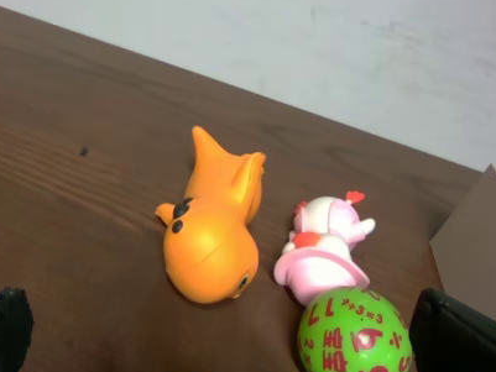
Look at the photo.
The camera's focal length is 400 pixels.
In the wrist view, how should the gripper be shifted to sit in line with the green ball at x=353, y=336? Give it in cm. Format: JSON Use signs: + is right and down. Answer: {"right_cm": 7.8, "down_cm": 10.9}
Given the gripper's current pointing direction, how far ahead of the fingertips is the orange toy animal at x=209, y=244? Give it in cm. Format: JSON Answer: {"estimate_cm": 13.6}
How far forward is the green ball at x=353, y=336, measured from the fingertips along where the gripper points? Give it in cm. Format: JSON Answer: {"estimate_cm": 8.8}
